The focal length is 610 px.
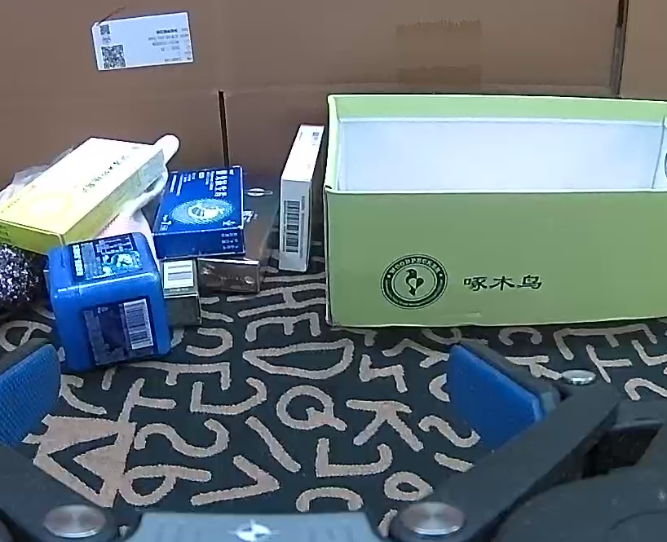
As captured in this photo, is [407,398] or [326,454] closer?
[326,454]

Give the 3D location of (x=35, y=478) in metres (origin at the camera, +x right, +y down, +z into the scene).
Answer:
(-0.034, 0.025, 0.061)

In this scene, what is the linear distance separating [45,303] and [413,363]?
22.7cm

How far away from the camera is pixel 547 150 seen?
44.6 centimetres

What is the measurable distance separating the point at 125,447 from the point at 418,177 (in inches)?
11.61

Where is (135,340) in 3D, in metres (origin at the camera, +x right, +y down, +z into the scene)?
(-0.102, 0.038, 0.303)

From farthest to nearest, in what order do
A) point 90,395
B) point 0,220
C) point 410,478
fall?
point 0,220
point 90,395
point 410,478

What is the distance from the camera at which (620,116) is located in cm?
43.1

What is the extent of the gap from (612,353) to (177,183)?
314 millimetres

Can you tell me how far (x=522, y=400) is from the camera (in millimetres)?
96

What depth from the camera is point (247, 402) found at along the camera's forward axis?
0.962 ft

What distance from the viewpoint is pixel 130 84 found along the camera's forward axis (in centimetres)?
44.7

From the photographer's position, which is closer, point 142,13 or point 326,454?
point 326,454

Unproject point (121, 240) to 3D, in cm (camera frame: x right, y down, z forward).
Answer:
(-11.7, -1.6, 31.9)

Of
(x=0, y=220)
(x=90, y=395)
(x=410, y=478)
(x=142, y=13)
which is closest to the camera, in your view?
(x=410, y=478)

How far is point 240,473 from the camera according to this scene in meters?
0.25

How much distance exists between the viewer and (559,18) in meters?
0.43

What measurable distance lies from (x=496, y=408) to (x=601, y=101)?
1.311ft

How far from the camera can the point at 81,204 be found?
0.35 meters

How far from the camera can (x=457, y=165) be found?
1.481ft

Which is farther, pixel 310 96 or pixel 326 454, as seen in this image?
pixel 310 96

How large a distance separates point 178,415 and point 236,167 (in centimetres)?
22.4

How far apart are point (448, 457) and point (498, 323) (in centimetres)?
10.5
